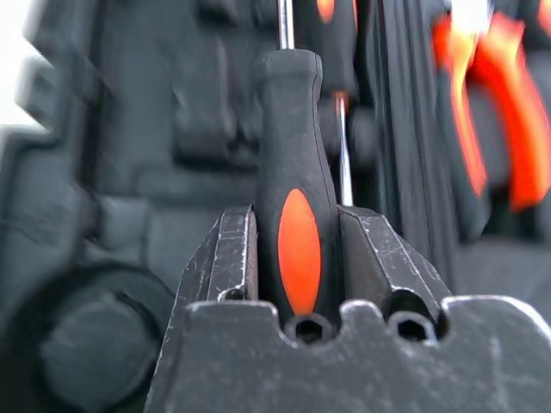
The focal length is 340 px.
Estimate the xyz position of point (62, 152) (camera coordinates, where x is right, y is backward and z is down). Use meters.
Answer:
(-0.071, -0.115, -0.018)

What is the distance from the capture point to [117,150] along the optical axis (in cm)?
13.1

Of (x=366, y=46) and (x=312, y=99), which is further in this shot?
(x=366, y=46)

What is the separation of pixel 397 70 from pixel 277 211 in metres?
0.098

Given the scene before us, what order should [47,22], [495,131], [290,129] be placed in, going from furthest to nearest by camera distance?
[495,131] > [47,22] > [290,129]

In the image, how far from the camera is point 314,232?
3.16 inches

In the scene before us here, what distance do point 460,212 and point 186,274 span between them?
11.1 cm

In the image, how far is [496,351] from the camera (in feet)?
0.142

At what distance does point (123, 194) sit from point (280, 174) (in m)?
0.066

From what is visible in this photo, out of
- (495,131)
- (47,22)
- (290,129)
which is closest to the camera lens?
(290,129)

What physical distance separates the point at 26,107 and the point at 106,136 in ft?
0.085

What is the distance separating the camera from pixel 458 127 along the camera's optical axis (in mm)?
139

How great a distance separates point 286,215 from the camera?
0.271 feet

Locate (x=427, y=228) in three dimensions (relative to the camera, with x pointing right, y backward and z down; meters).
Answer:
(0.057, -0.124, 0.008)

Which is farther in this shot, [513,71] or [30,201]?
[513,71]

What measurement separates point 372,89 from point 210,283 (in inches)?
4.65

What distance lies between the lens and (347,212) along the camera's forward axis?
8.6cm

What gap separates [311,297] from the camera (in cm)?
7.5

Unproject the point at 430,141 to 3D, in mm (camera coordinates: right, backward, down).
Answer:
(64, -134, -25)

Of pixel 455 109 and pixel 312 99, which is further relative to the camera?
pixel 455 109

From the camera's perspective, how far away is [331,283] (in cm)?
7.8

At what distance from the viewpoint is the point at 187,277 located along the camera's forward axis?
0.217 feet

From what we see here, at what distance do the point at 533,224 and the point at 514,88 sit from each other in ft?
0.199
